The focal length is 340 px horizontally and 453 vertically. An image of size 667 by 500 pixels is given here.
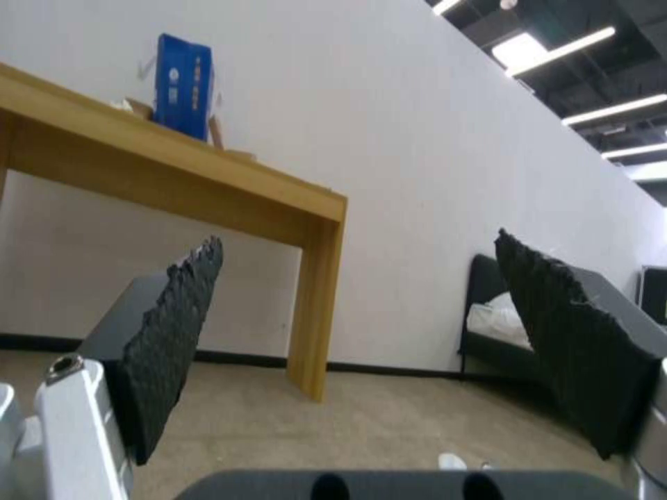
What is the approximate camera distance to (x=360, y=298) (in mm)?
2243

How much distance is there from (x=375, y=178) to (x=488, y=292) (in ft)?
4.40

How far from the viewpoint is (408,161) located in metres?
2.44

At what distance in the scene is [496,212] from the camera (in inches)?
116.19

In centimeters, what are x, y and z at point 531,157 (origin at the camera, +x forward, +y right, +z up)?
(321.1, 188.0, 66.7)

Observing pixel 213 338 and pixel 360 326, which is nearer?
pixel 213 338

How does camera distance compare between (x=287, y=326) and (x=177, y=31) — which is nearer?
(x=177, y=31)

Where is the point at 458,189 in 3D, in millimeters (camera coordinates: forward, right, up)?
(2708, 991, 369)

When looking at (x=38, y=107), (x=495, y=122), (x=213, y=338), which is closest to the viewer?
(x=38, y=107)

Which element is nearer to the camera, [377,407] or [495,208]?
[377,407]

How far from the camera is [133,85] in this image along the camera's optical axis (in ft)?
5.25

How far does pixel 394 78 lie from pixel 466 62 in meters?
0.79

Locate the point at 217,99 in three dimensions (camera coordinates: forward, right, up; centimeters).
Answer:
(158.6, -55.2, 53.3)

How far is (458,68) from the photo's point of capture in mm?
2683

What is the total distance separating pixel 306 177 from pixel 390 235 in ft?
2.29

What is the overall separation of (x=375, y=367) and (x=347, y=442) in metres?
1.03

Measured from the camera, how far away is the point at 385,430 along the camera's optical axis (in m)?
1.49

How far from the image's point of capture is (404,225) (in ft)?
7.98

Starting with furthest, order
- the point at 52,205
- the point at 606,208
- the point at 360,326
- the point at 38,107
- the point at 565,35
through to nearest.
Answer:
the point at 565,35
the point at 606,208
the point at 360,326
the point at 52,205
the point at 38,107

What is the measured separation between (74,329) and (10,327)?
213 millimetres

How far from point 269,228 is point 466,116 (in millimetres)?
1840

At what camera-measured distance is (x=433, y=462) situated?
1.30m

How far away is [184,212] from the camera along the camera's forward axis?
163.5 centimetres
